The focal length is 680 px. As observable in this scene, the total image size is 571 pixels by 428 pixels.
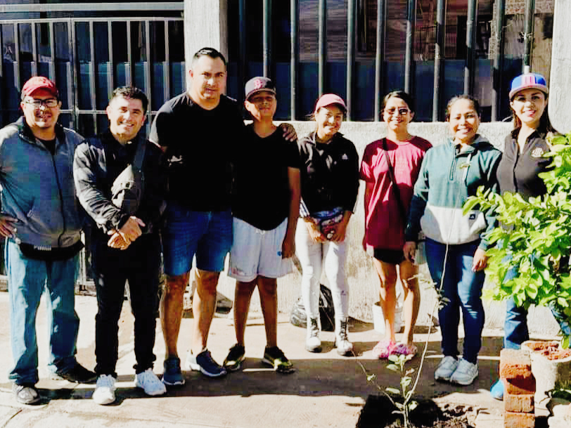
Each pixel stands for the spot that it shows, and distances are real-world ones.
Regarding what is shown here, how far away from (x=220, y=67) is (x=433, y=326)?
2.90m

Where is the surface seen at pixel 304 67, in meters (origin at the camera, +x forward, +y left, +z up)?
(6.03, -0.17, 1.30)

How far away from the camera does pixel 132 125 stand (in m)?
4.05

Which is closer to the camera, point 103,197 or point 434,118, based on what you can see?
point 103,197

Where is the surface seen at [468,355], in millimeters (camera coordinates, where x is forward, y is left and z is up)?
(4569, -1234, -952)

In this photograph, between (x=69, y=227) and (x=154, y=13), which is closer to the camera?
(x=69, y=227)

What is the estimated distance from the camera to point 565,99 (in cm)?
530

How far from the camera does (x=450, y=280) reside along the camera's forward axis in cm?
450

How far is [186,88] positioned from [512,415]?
3928 mm

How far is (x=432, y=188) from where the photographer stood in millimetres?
4444

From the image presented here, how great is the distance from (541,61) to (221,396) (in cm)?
389

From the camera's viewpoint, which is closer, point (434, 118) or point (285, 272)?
point (285, 272)

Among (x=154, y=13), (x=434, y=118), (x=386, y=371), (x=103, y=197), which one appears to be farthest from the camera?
(x=154, y=13)

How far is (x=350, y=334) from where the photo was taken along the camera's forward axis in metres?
5.64

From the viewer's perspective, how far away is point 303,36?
6.30 metres

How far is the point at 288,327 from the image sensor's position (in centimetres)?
577

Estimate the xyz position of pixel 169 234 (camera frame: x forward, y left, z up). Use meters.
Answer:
(4.39, 0.75, -0.13)

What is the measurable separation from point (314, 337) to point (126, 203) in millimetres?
1959

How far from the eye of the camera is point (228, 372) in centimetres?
474

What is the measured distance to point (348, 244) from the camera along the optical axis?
18.5 ft

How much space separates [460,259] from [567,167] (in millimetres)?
1463

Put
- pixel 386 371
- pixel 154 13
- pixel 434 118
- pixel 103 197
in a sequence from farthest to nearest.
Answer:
pixel 154 13 > pixel 434 118 > pixel 386 371 > pixel 103 197

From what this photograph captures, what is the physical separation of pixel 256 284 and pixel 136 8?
2.76 meters
